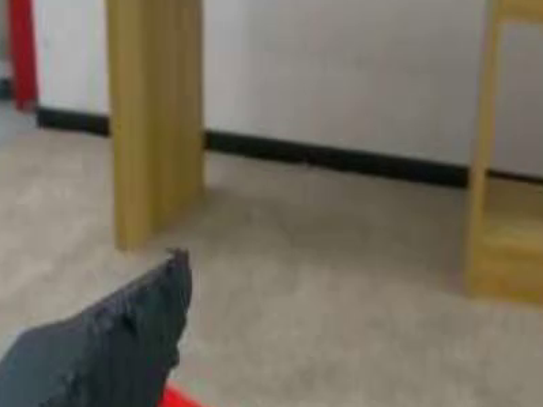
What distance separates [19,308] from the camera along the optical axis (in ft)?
3.68

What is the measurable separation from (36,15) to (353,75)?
86.9 cm

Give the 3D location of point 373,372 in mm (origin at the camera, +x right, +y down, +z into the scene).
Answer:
(151, 190, 965)

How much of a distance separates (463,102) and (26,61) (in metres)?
1.28

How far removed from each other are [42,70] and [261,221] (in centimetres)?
83.7

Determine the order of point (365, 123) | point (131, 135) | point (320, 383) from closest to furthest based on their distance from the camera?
1. point (320, 383)
2. point (131, 135)
3. point (365, 123)

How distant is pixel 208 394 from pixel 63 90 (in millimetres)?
1243

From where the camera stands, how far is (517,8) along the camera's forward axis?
1.07 metres

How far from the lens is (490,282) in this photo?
1159mm

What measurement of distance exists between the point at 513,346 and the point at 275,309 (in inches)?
15.94

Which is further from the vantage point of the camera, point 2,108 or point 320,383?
point 2,108

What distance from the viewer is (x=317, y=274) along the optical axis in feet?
4.14

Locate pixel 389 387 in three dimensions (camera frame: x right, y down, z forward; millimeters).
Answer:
(171, 202, 936)

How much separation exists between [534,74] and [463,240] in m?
0.46

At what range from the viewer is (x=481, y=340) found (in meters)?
1.04

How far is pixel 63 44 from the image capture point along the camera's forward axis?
196.6 cm

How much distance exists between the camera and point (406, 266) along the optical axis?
1294 mm

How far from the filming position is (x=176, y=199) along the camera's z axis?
1519 mm

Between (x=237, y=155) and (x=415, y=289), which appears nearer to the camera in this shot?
(x=415, y=289)

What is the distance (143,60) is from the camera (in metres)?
1.32

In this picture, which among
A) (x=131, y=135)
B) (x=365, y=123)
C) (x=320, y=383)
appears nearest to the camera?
(x=320, y=383)

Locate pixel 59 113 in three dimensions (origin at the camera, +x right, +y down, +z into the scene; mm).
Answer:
(-574, -180, 2005)

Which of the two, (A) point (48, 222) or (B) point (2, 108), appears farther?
(B) point (2, 108)
